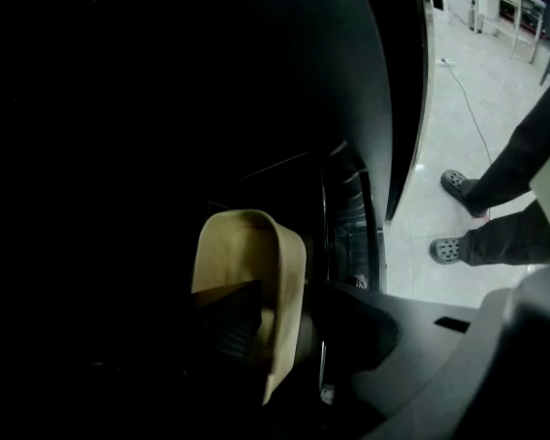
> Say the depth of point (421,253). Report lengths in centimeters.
51.9
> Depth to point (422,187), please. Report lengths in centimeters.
54.6
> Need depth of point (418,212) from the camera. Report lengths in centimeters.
55.0
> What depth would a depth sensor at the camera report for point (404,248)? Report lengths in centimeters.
57.4
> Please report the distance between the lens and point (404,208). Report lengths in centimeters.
59.7
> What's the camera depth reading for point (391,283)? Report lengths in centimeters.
58.1
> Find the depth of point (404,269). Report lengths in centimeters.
55.4
